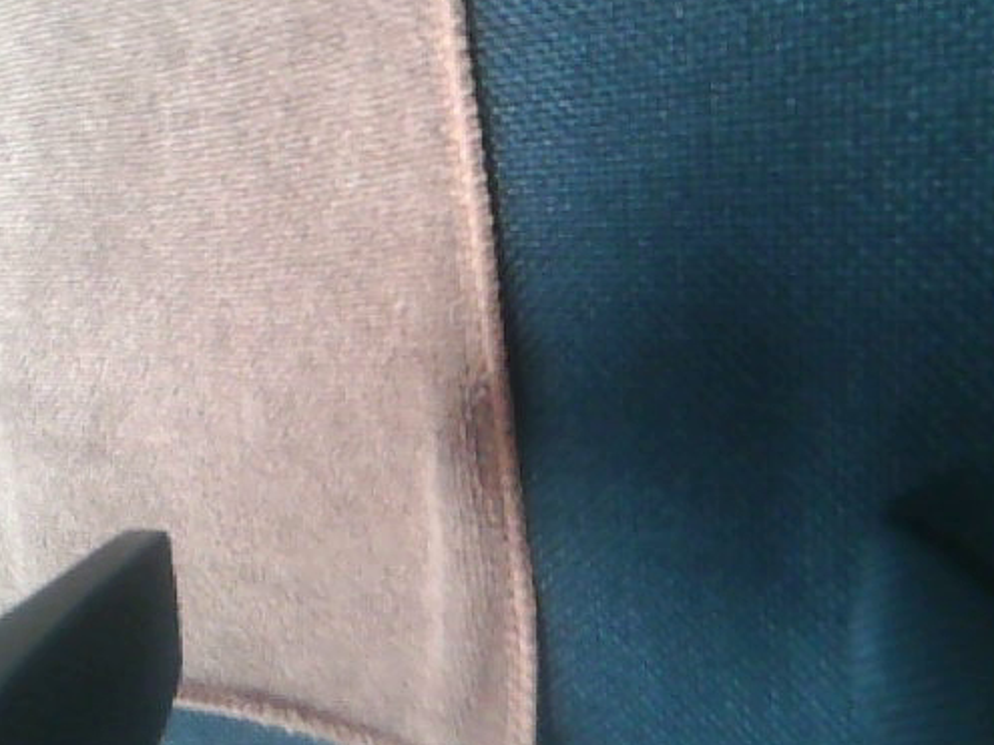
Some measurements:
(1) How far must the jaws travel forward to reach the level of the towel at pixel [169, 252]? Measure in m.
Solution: Approx. 0.07 meters.
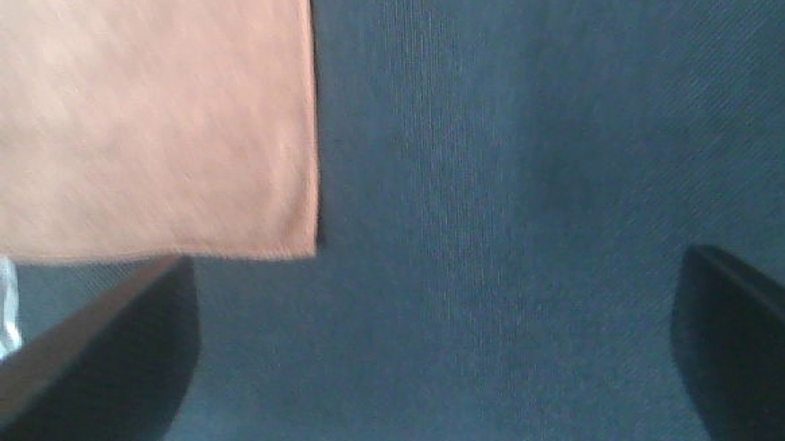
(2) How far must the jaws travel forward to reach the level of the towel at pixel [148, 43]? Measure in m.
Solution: Approx. 0.20 meters.
